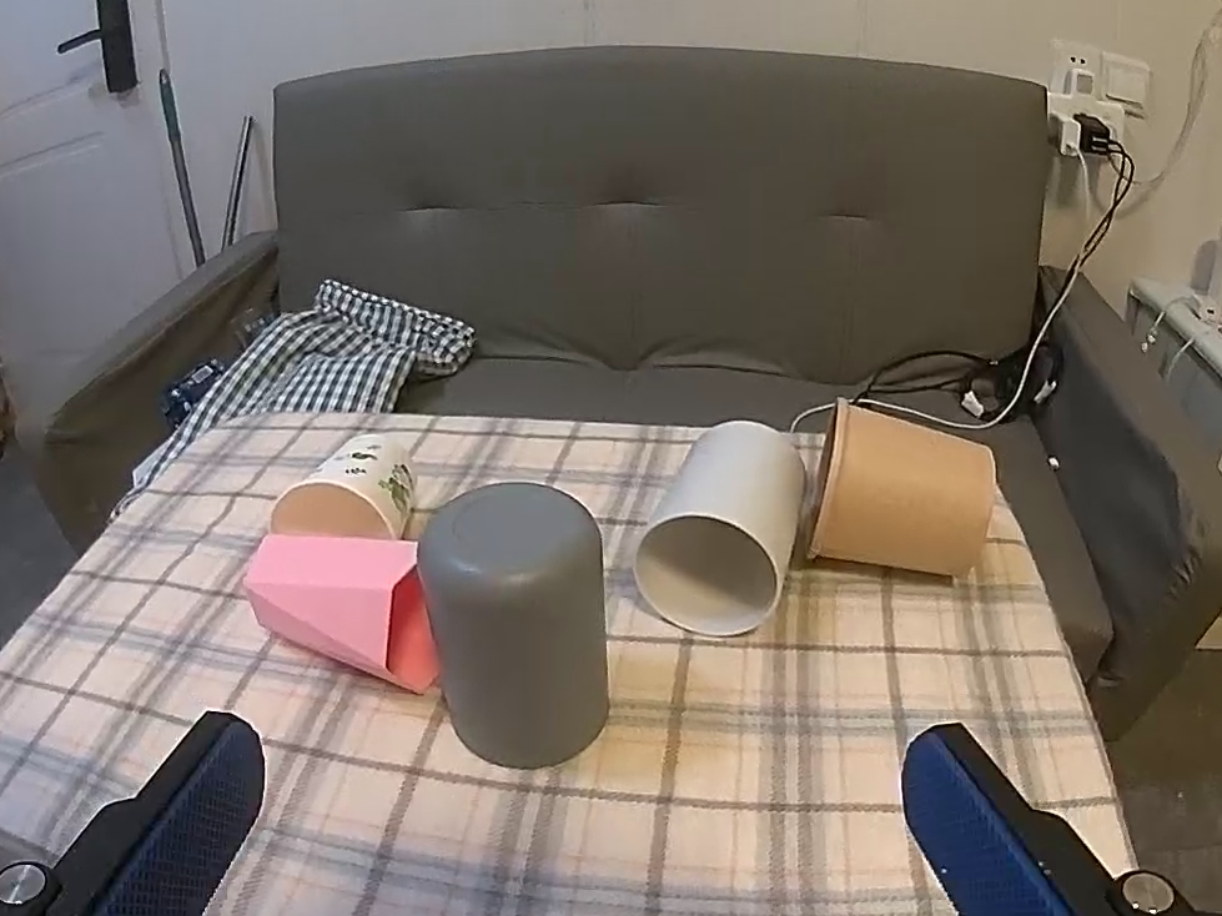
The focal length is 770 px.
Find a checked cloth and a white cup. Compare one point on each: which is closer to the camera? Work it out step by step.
Checked cloth: pixel (714, 881), depth: about 25.5 cm
White cup: pixel (714, 548), depth: about 39.4 cm
Comparison: 25.5 < 39.4
Closer: checked cloth
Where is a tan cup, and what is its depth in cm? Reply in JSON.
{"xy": [901, 492], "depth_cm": 35.1}
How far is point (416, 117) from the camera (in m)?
0.997
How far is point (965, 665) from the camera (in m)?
0.334
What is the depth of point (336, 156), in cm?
104.6
